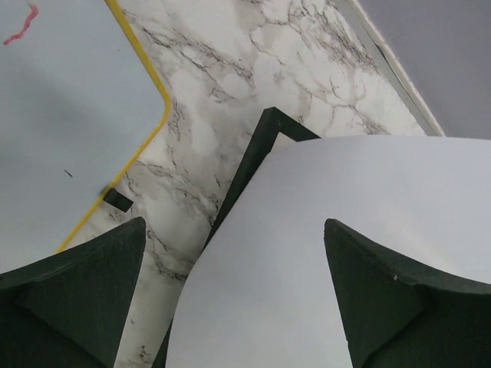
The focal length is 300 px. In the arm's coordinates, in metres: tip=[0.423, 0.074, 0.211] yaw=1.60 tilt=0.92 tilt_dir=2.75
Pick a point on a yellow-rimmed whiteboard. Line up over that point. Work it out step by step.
Yellow-rimmed whiteboard: pixel (82, 105)
Going straight down, the gripper lands at: (157, 195)
Error right in the picture ~ -0.066 m
Error up in the picture ~ 0.071 m
Picture right, in the arm's axes = (cos(yaw), sin(yaw)) = (cos(1.60), sin(1.60)) = (-0.029, 1.000)
Picture up, in the arm's axes = (-sin(yaw), cos(yaw)) = (-1.000, -0.029)
Move = error right * picture right + error up * picture up = -0.066 * (-0.029, 1.000) + 0.071 * (-1.000, -0.029) = (-0.069, -0.068) m
Target = tip + move = (0.423, 0.074) + (-0.069, -0.068) = (0.354, 0.006) m
Distance to move = sqrt((-0.069)**2 + (-0.068)**2) = 0.097 m
Lined up before moving (within 0.02 m)? 0.097 >= 0.02, so no
